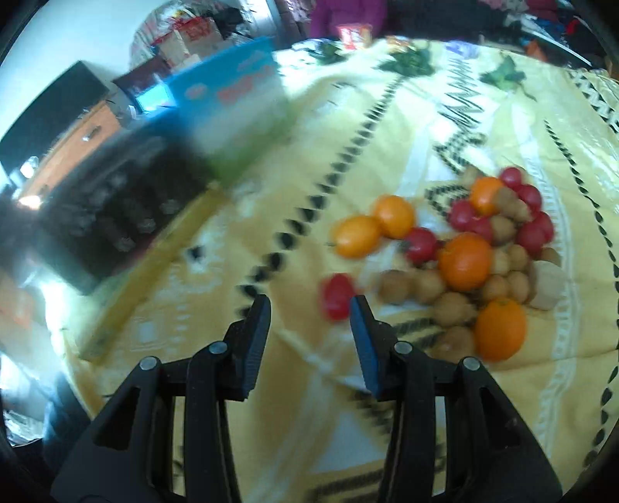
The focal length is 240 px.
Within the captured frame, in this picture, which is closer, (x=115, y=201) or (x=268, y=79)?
(x=115, y=201)

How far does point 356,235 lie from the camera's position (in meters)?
0.161

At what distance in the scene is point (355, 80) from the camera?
381 mm

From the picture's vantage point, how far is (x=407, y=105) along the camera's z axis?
0.275 metres

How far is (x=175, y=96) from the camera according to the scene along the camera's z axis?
0.169 metres

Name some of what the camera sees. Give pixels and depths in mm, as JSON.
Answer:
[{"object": "single red tomato", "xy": [337, 296], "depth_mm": 141}]

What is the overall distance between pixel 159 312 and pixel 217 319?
0.216 feet

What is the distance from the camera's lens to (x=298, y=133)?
29.3 cm

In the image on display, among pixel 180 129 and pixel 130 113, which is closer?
pixel 180 129

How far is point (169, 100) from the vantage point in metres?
0.172

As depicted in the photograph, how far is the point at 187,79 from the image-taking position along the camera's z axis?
0.560 feet

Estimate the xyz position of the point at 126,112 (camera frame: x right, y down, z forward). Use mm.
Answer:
(-1136, -849, 1006)

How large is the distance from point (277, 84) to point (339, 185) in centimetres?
19.1

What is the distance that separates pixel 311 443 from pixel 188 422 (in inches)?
3.51

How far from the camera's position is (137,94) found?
3.619 ft

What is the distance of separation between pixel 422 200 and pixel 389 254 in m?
0.070

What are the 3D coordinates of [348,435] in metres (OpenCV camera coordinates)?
(0.023, 0.101, 0.096)

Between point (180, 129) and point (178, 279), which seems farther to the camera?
point (178, 279)
